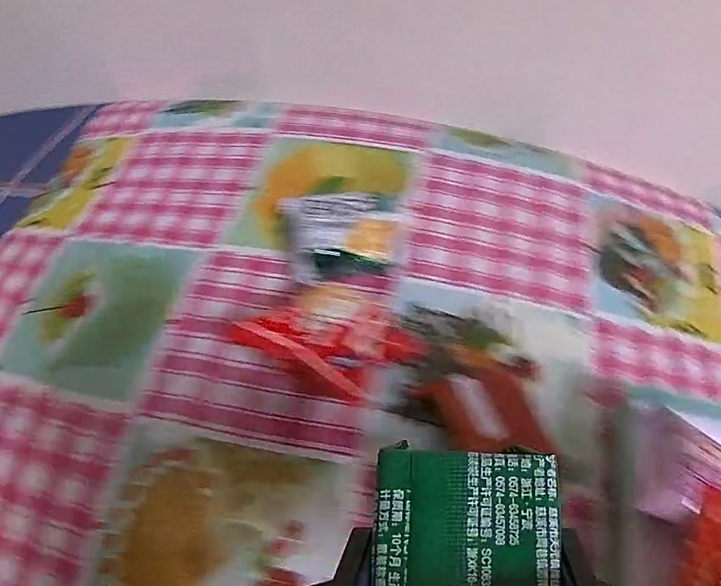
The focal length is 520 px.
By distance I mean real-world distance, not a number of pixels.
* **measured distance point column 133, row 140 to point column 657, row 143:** 17 inches
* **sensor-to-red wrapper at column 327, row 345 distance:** 9 inches
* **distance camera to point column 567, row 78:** 14 inches
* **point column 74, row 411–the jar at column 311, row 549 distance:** Not in the image
